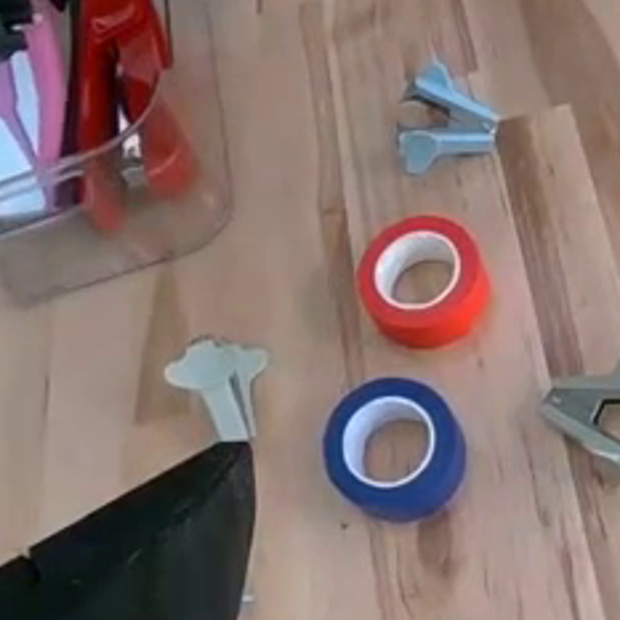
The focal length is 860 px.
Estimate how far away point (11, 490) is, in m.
0.44
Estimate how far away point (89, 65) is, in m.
0.51
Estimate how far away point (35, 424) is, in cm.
45.9
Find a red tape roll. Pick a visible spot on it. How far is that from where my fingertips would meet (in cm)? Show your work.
Where the fingertips would meet: at (524, 473), depth: about 10.9 cm
Red tape roll: at (421, 240), depth: about 43.5 cm
Ahead = object depth - fingertip depth = 43.5 - 10.9 = 32.6 cm
Right of the fingertips: about -2.0 cm
Down from the fingertips: about -6.2 cm
Straight-line distance = sqrt(ahead^2 + right^2 + down^2) = sqrt(32.6^2 + (-2.0)^2 + (-6.2)^2) = 33.2 cm
